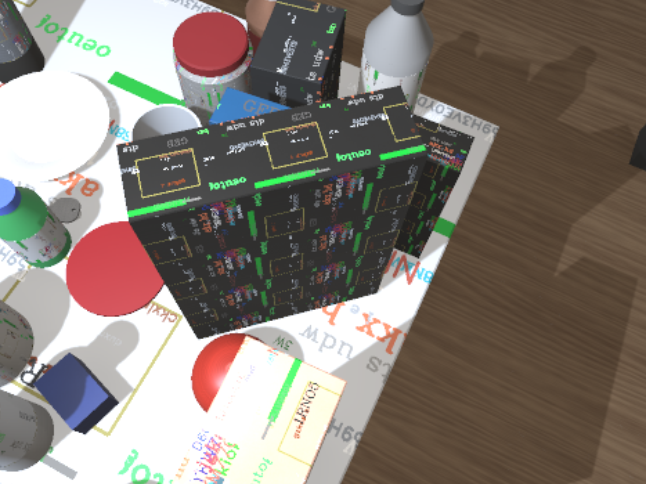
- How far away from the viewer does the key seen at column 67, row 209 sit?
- 650 mm
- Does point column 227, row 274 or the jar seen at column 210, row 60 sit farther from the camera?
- The jar seen at column 210, row 60
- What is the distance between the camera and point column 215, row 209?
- 368 mm
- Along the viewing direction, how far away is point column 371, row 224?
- 458 mm
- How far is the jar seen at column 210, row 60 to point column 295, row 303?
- 253 mm
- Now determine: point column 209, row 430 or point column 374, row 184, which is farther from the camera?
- Point column 374, row 184
